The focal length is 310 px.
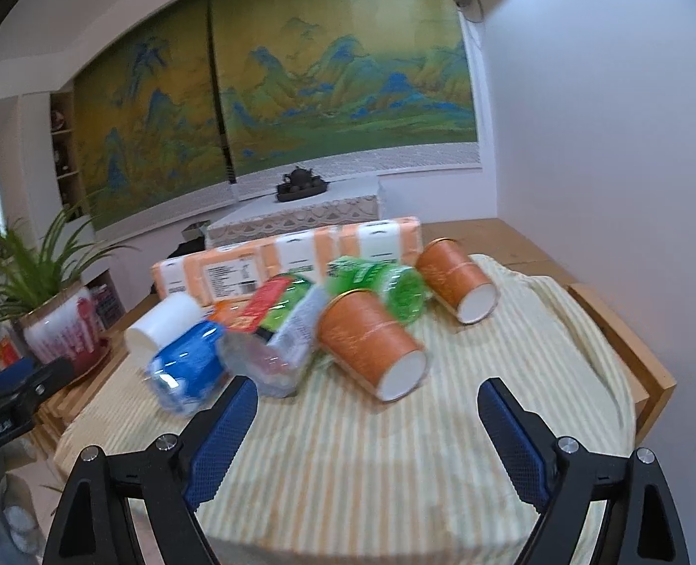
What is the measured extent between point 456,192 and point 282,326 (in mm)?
1702

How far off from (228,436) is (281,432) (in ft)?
0.546

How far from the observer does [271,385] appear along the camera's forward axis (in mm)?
263

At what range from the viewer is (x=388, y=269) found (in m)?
0.327

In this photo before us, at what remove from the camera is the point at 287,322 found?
0.838 ft

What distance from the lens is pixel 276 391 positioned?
0.872 feet

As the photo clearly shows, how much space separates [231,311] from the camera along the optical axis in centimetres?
31.3

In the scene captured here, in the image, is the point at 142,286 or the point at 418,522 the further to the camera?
the point at 142,286

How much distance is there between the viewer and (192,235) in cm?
177.1

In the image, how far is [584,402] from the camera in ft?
0.586

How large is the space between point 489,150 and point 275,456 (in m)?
1.858

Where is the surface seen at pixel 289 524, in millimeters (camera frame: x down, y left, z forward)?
(158, 42, 152)

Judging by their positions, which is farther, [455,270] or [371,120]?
[371,120]

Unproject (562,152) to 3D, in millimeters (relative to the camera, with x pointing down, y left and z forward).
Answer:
(-513, -807, 874)

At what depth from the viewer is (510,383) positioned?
0.226 meters

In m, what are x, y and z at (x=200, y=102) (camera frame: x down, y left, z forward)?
(-1.143, 0.948, 1.527)

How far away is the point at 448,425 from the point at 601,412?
0.436 feet

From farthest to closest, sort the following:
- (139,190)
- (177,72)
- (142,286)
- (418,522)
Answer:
(142,286), (139,190), (177,72), (418,522)

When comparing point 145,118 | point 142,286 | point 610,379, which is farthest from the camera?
point 142,286

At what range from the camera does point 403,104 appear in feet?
4.916

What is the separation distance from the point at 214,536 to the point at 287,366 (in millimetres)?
152

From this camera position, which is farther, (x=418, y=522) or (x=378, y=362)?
(x=378, y=362)

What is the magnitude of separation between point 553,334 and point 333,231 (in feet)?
1.038
